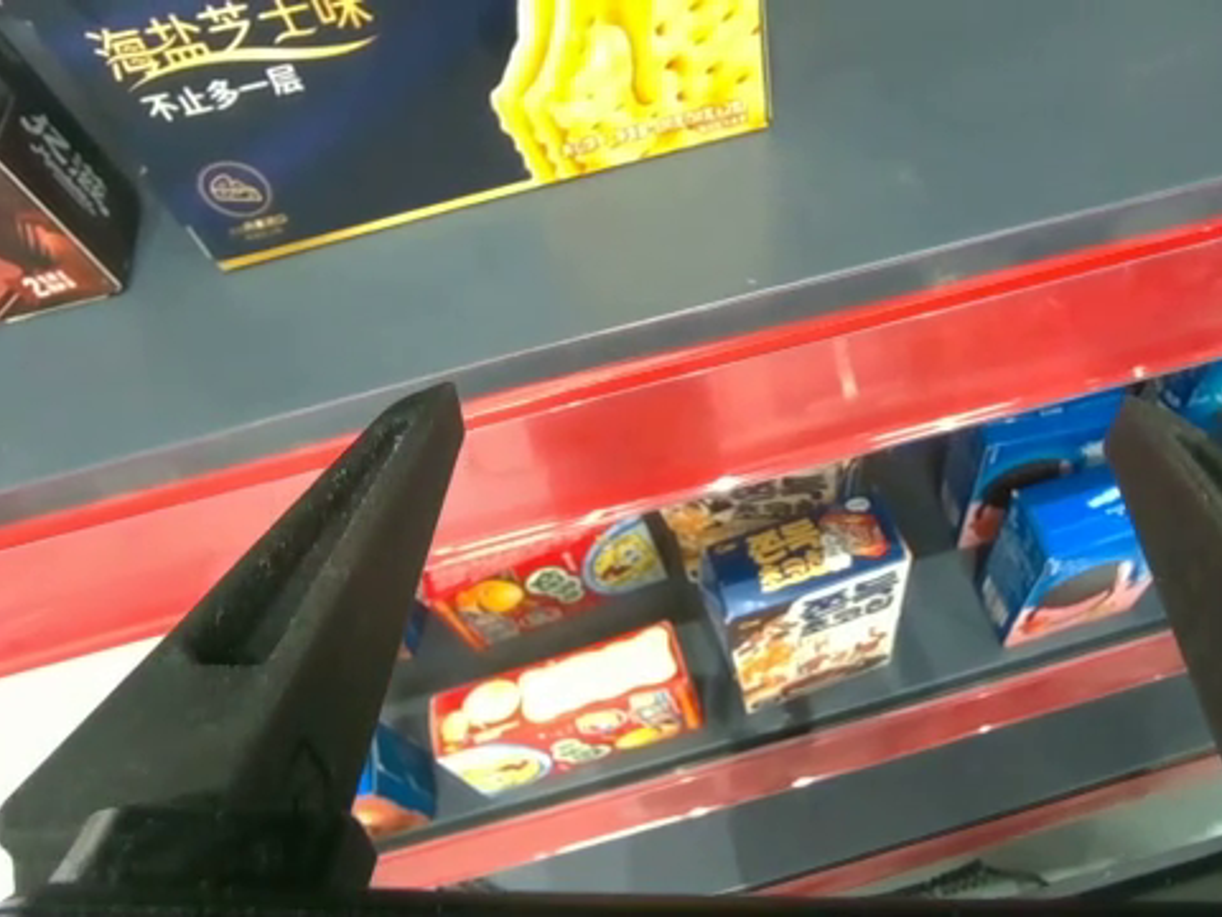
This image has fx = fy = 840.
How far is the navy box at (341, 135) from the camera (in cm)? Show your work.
True size: about 15.1 cm
Edge pixels: (110, 135), (744, 135)
Size in the image = 744 - 110 = 634 px
Depth = focal length * true size / size in the image = 840 * 15.1 / 634 = 20.0 cm
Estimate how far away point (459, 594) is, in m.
0.534
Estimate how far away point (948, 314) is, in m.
0.204
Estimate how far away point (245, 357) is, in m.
0.204
